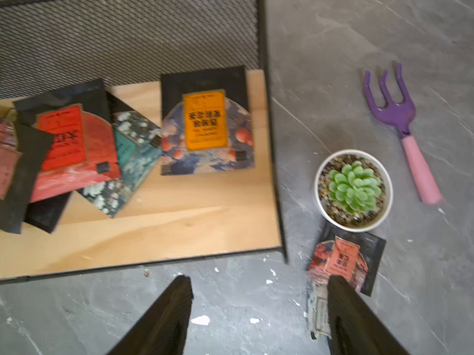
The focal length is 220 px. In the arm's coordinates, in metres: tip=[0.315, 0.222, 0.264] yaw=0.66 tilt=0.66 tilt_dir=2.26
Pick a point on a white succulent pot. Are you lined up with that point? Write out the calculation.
White succulent pot: at (385, 211)
Spot straight below the gripper: (259, 248)
Error right in the picture: about 0.148 m
Error up in the picture: about 0.029 m
Picture right, in the arm's axes = (cos(yaw), sin(yaw)) = (cos(0.66), sin(0.66)) = (0.790, 0.613)
Picture up, in the arm's axes = (-sin(yaw), cos(yaw)) = (-0.613, 0.790)
Move = error right * picture right + error up * picture up = 0.148 * (0.790, 0.613) + 0.029 * (-0.613, 0.790) = (0.099, 0.114) m
Goal = tip + move = (0.315, 0.222) + (0.099, 0.114) = (0.414, 0.336) m
Distance to move = sqrt(0.099^2 + 0.114^2) = 0.151 m
Lined up (within 0.02 m)? 0.151 >= 0.02, so no
